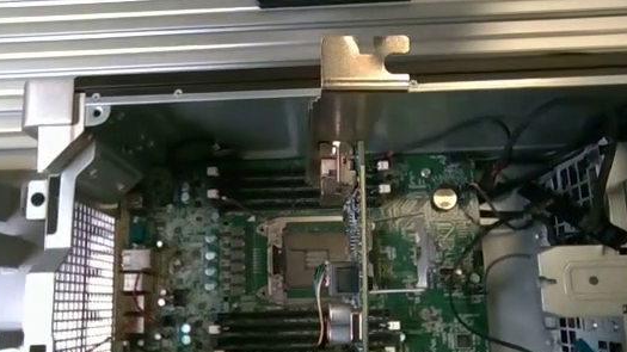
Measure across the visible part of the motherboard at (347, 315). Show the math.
Actual size ≈ 29.8 cm
Opposite edges: (129, 321), (484, 312)
Size in pixels = sqrt((484 - 129)^2 + (321 - 312)^2) = 355 px
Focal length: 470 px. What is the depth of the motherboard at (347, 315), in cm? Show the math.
Depth = focal length * actual size / size in pixels = 470 * 29.8 / 355 = 39.5 cm
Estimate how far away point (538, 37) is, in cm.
44.9
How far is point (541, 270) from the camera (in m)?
0.32
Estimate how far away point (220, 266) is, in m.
0.41
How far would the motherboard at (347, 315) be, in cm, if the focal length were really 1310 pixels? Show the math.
Depth = focal length * actual size / size in pixels = 1310 * 29.8 / 355 = 110.0 cm
